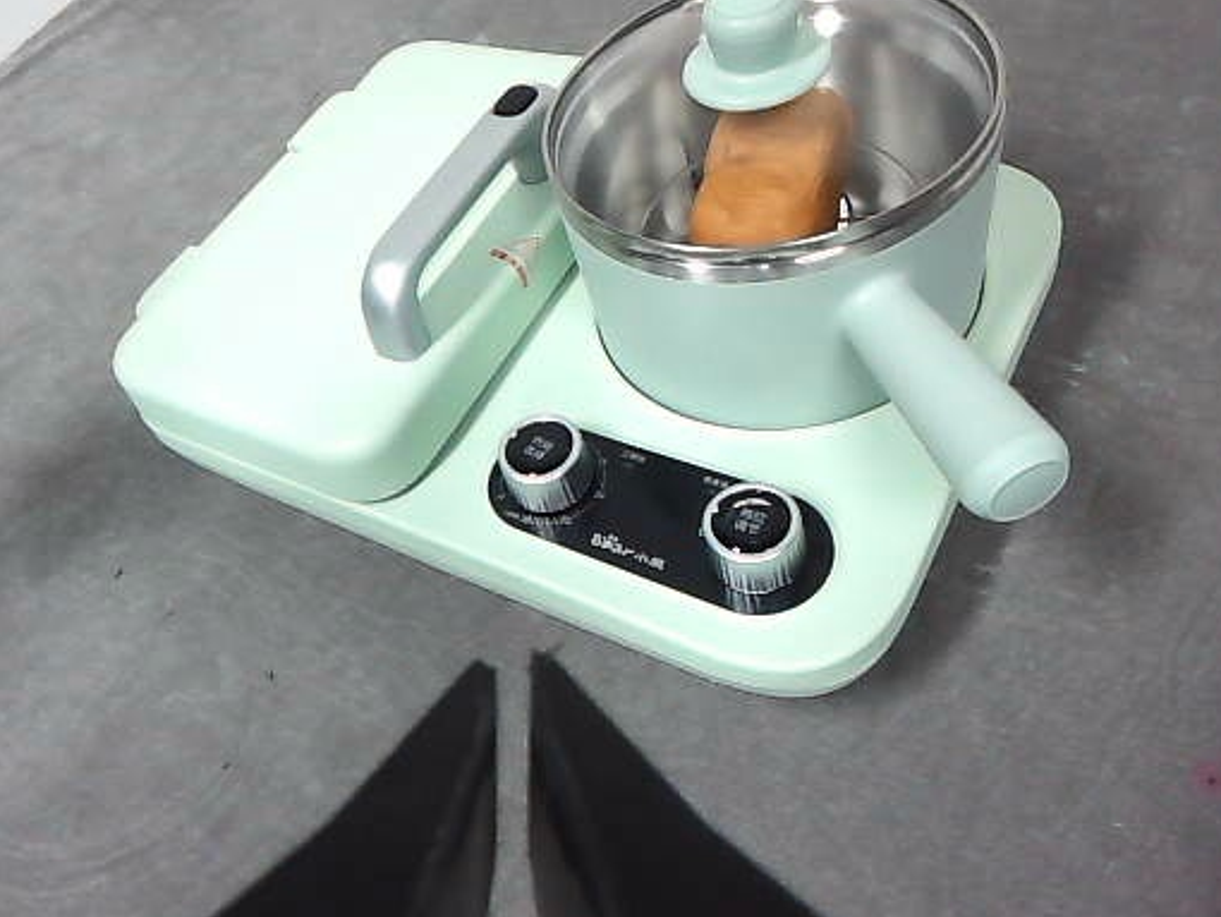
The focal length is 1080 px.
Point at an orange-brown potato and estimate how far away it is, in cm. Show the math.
Location: (772, 178)
Endpoints: (705, 167), (846, 167)
Size in the image = 846 - 705 = 141 px
Real size ≈ 5.0 cm
Depth = focal length · real size / size in the image = 1080 · 5.0 / 141 = 38.3 cm
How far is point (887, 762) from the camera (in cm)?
37.5
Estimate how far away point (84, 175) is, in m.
0.761
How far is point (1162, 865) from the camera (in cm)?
33.5
